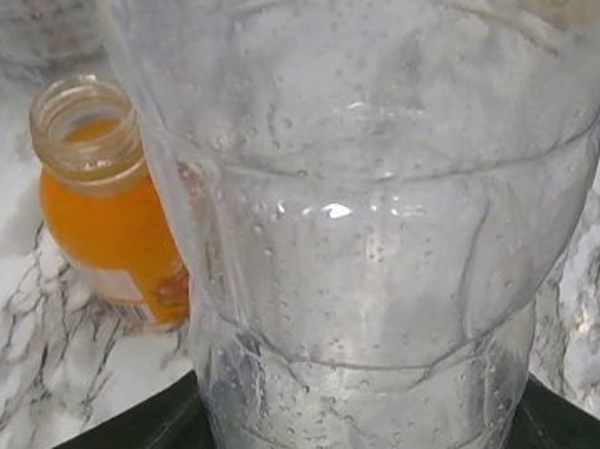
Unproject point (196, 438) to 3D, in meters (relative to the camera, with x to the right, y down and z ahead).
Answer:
(-0.016, 0.034, 0.104)

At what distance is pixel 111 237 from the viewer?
0.864 feet

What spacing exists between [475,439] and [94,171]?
0.187 meters

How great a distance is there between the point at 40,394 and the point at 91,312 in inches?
1.70

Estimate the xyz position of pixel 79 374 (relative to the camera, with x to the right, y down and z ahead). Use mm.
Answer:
(-100, 69, 311)

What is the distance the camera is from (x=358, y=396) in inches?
3.29

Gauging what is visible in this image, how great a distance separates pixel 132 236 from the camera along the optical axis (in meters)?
0.265

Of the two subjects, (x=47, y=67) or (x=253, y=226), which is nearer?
(x=253, y=226)

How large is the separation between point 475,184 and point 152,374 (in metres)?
0.269

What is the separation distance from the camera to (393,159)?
0.207 feet

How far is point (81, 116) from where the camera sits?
0.820 ft

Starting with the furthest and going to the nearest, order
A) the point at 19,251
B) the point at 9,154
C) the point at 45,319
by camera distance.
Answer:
the point at 9,154 → the point at 19,251 → the point at 45,319

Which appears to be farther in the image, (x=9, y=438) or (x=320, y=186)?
(x=9, y=438)

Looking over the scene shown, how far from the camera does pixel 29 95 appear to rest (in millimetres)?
306

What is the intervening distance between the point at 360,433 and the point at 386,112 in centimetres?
4.6

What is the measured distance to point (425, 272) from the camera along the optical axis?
7.0 cm

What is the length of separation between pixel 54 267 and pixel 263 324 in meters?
0.287

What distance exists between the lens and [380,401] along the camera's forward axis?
0.275 feet

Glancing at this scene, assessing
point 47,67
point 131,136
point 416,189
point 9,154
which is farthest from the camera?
point 9,154

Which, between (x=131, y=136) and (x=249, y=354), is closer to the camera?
(x=249, y=354)

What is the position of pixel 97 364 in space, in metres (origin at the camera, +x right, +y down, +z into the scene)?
(-0.093, 0.065, 0.314)

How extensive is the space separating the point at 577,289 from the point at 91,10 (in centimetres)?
25.6

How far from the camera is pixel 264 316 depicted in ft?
0.263
